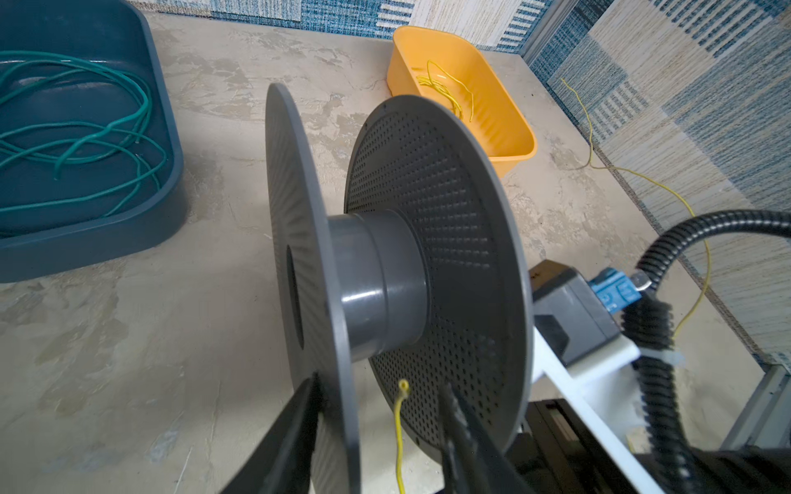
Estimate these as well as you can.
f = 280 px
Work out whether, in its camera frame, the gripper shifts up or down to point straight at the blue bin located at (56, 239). In the picture, up.
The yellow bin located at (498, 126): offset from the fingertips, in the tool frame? It's 191 millimetres right, 42 millimetres up and 396 millimetres forward in the gripper's frame.
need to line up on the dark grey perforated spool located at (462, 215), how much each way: 31 millimetres right and 50 millimetres up, roughly.
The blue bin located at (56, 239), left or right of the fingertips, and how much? About 191 millimetres left.
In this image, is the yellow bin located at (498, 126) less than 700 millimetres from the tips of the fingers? yes
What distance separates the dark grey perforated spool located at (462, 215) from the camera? It's 100 millimetres away.
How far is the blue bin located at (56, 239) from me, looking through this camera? Around 164 millimetres.
